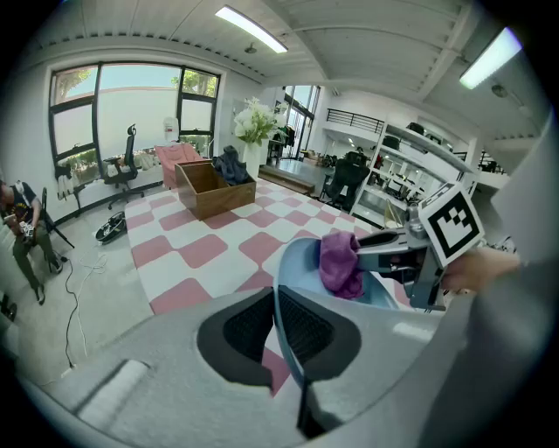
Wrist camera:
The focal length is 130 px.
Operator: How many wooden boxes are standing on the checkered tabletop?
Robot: There is one wooden box on the checkered tabletop.
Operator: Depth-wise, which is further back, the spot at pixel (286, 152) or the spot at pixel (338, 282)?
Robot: The spot at pixel (286, 152).
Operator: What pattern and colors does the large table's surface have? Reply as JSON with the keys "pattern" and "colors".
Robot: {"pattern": "checkered", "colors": ["pink", "white"]}
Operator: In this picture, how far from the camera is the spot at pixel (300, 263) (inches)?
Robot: 5.9 inches.
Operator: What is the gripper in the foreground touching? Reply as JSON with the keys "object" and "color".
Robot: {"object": "curved plastic-looking item, like a basin or bowl", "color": "light blue"}
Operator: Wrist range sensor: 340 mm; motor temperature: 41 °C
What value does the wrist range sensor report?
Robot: The wrist range sensor reports 340 mm.
